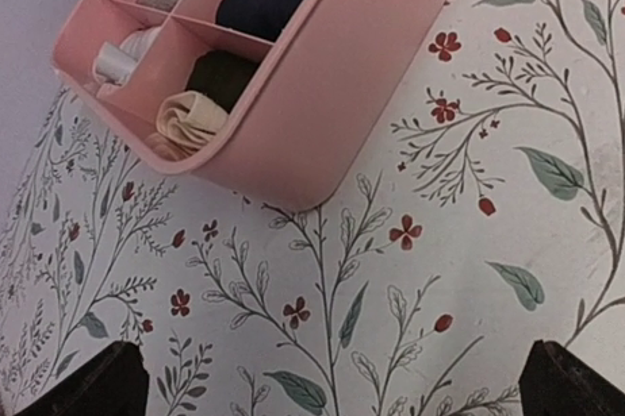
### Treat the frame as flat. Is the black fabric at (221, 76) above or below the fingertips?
above

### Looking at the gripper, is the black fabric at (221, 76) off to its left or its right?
left

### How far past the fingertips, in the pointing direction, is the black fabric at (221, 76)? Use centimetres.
about 16.1 cm

